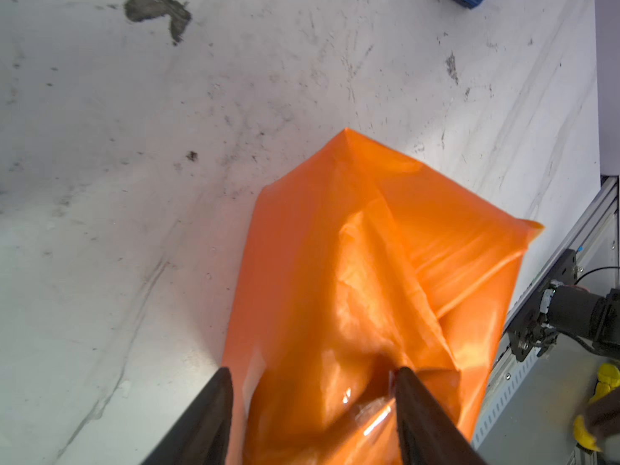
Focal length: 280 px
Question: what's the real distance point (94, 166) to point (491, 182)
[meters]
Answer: approx. 0.382 meters

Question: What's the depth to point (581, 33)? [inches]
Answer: approx. 15.6 inches

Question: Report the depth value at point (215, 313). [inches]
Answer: approx. 7.7 inches

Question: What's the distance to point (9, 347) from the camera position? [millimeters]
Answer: approx. 145 millimeters

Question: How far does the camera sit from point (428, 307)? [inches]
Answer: approx. 3.5 inches

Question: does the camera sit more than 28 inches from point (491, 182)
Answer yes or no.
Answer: no

